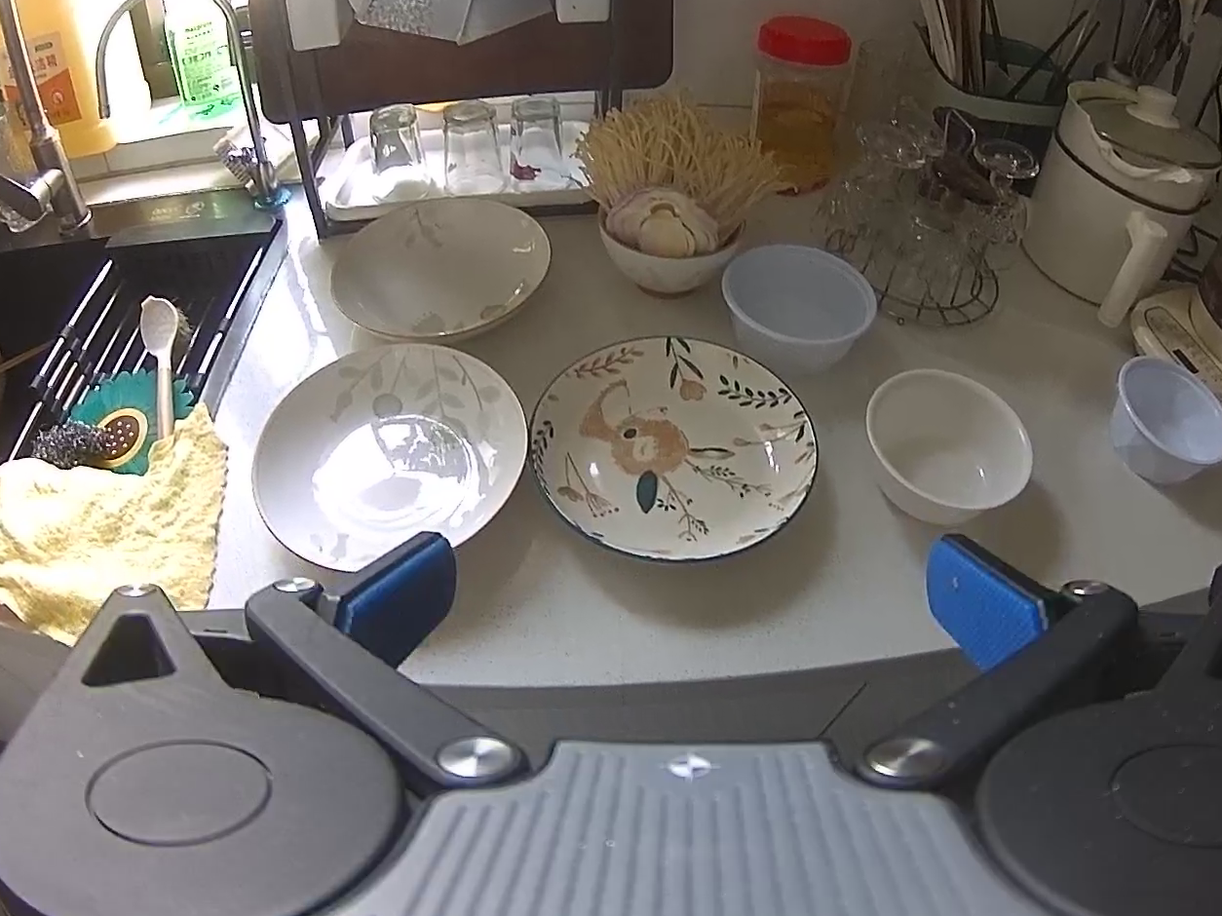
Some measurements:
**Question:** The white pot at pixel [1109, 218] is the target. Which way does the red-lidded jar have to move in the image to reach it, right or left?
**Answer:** right

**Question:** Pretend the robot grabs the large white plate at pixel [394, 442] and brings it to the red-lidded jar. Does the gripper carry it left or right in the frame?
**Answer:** right

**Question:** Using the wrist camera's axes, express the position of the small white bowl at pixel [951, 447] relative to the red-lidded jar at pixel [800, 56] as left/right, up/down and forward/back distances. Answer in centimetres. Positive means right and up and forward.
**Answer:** (8.6, -35.7, -13.9)

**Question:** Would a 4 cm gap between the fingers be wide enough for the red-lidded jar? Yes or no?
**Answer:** no

